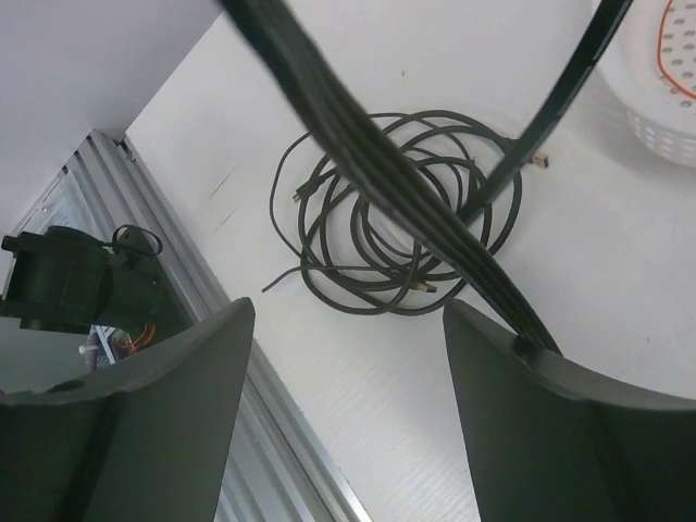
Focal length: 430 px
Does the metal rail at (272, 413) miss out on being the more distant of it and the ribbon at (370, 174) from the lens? No.
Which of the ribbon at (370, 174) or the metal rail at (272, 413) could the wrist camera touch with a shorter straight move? The ribbon.
